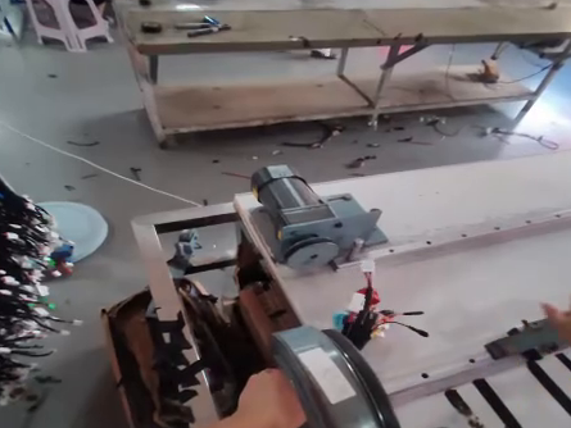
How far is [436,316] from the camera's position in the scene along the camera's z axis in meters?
0.62

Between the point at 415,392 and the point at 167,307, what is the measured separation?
41.2 cm

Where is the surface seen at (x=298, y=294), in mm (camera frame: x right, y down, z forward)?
(21, 172, 636)

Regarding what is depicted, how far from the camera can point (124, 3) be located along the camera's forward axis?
1.77 meters

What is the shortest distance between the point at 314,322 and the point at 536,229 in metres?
0.56

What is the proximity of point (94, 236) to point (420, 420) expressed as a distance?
5.507 ft

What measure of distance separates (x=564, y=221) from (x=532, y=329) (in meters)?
0.44

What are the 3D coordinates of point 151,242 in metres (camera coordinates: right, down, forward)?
(-0.242, 0.073, 0.749)

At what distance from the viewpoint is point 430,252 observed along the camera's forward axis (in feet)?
2.40

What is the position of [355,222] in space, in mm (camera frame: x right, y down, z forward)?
(120, 21, 694)

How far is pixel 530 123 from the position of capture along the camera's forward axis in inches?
108.87

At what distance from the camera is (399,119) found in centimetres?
266.0

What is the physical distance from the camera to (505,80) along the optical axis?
295.2 centimetres

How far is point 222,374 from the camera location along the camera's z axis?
873mm

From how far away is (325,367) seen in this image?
366 mm

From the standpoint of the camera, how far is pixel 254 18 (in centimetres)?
176.1
